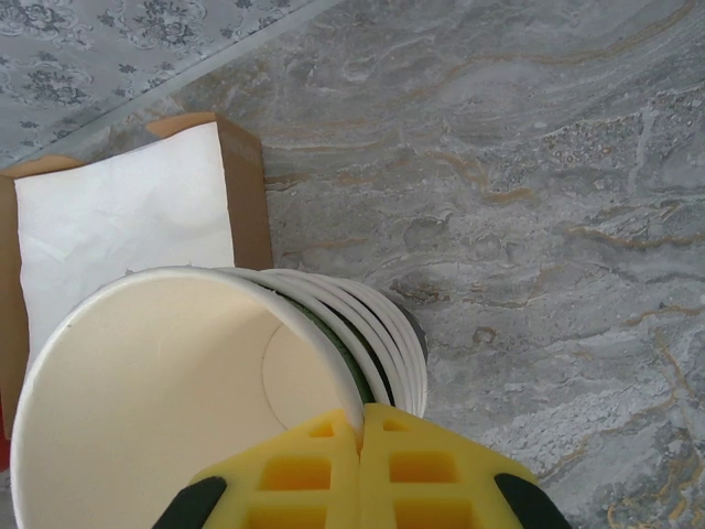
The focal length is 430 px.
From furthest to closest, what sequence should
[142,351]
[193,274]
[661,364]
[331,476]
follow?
[661,364] → [142,351] → [193,274] → [331,476]

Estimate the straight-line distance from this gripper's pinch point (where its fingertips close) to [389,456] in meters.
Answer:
0.024

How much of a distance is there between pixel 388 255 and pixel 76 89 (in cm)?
30.5

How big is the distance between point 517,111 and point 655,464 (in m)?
0.229

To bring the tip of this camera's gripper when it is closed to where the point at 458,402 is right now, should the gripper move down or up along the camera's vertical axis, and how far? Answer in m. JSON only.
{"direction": "down", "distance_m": 0.055}

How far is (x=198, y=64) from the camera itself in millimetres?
366

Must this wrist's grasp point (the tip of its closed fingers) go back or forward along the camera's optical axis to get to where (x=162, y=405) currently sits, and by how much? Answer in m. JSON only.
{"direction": "forward", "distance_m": 0.038}

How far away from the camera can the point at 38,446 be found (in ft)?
0.330

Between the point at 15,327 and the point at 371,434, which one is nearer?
the point at 371,434

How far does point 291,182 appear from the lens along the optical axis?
325mm

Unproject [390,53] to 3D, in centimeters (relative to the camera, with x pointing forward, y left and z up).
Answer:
(30.8, -2.6, 15.2)

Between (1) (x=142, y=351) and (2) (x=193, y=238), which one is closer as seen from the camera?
(1) (x=142, y=351)

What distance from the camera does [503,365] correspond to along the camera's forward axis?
0.274 meters

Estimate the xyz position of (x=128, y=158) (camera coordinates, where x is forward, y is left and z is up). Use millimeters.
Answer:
(322, 170, 81)

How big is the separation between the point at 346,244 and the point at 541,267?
0.131m

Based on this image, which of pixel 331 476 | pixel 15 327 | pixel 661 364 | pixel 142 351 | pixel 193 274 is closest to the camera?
pixel 331 476

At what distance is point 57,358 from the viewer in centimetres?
10.0

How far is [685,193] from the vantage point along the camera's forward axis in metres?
0.250

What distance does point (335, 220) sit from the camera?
31.3 cm

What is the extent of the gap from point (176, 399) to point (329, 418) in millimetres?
74

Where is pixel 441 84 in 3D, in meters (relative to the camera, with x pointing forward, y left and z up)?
(0.296, -0.060, 0.125)

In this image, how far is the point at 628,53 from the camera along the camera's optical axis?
263 mm

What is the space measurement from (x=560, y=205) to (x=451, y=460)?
24.1cm

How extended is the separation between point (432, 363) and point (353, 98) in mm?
197

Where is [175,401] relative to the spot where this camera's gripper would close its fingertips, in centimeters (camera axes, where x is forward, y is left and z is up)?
(4.2, 5.8, -0.8)

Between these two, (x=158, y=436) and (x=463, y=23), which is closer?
(x=158, y=436)

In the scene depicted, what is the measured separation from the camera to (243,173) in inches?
12.00
